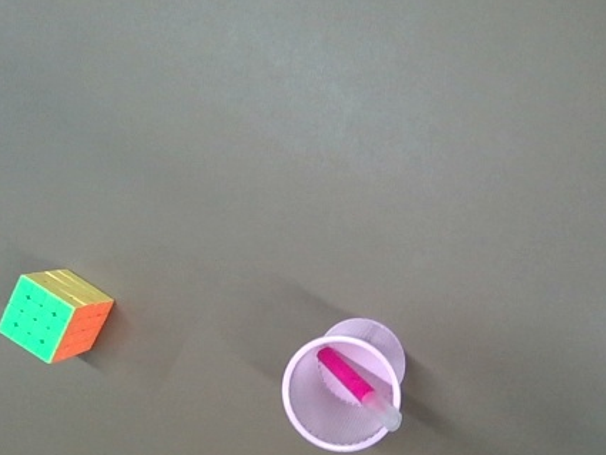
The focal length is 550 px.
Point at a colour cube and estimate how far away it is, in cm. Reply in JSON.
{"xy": [54, 317], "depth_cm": 48.1}
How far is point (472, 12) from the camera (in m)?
0.456
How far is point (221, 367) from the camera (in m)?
0.526
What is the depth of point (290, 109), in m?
0.487
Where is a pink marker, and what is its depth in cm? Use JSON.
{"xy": [371, 400], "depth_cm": 41.4}
